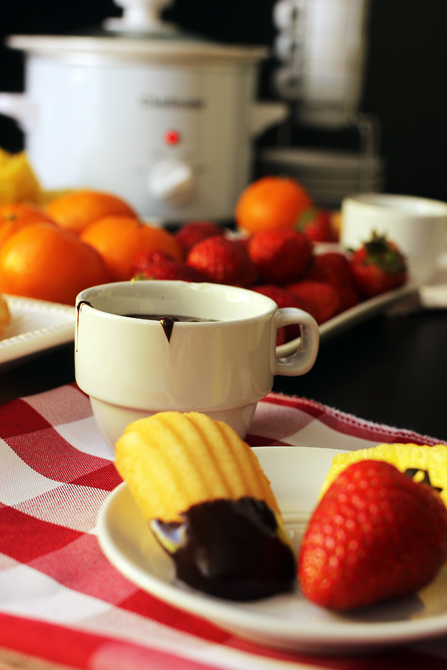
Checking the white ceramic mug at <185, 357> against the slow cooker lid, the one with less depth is the white ceramic mug.
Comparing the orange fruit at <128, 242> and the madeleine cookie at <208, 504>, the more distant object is the orange fruit.
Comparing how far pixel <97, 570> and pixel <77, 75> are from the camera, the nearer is pixel <97, 570>.
